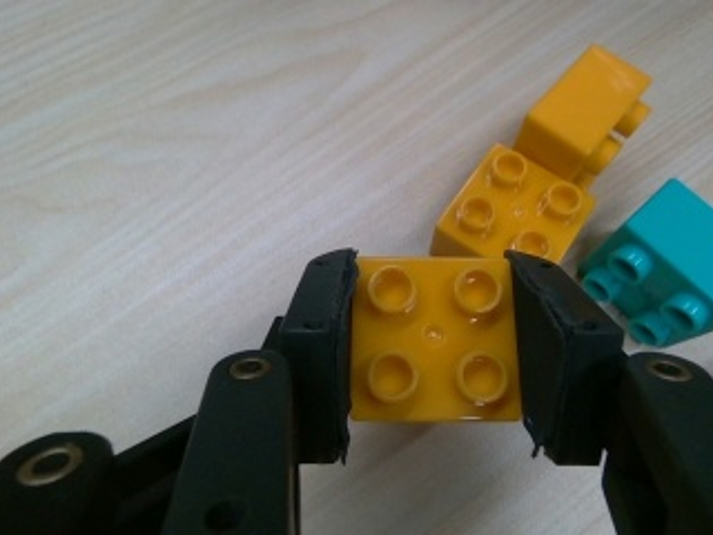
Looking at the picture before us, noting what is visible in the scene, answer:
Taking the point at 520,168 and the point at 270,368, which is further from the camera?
the point at 520,168

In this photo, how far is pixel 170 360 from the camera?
136 millimetres

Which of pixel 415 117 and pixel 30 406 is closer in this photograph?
pixel 30 406

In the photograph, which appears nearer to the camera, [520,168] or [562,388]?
[562,388]

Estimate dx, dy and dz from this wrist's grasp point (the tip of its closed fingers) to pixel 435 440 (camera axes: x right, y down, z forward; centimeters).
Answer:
(0.4, 3.7, 1.1)

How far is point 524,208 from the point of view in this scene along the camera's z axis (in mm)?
123

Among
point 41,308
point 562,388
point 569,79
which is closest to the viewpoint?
point 562,388

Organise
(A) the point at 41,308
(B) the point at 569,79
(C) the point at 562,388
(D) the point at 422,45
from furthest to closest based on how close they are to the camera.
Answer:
(D) the point at 422,45 → (A) the point at 41,308 → (B) the point at 569,79 → (C) the point at 562,388

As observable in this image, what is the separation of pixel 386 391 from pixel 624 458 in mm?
39

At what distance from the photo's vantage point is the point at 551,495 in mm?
117

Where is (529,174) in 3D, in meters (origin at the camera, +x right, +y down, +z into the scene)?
(0.047, -0.025, 0.127)

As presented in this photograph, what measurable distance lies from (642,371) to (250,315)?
0.102 meters

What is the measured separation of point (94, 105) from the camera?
168 millimetres

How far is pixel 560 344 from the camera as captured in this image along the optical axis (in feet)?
0.231

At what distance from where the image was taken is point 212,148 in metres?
0.159

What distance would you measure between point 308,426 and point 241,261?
0.252 feet

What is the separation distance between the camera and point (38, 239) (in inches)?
5.98

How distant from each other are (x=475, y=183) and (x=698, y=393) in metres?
0.077

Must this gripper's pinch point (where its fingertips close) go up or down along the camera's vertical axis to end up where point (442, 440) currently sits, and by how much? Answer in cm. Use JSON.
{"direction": "down", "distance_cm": 3.7}

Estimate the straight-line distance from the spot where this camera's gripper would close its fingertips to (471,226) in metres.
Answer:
0.022

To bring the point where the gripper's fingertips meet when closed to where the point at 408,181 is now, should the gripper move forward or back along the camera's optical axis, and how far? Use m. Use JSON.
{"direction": "forward", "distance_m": 0.038}

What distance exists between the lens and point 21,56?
0.178 meters

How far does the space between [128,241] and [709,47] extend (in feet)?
0.675

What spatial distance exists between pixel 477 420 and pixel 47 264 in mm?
133

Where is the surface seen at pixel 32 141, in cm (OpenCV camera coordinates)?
(-10.6, -4.1, 16.5)

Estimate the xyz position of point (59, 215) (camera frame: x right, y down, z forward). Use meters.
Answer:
(-0.091, -0.016, 0.154)

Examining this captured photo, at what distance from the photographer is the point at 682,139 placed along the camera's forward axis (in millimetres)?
150
